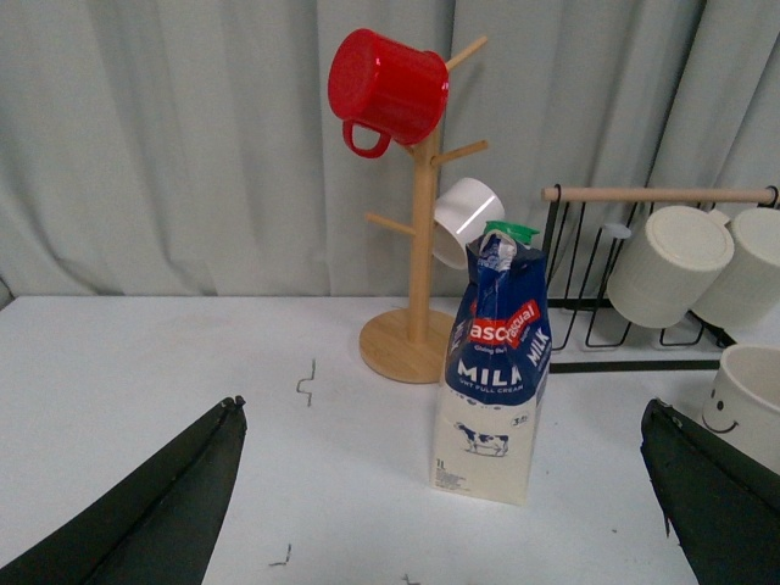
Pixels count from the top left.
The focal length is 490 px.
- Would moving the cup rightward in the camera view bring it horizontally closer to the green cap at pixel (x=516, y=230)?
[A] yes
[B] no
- A
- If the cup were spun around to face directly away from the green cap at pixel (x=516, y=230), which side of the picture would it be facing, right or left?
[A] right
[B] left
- B
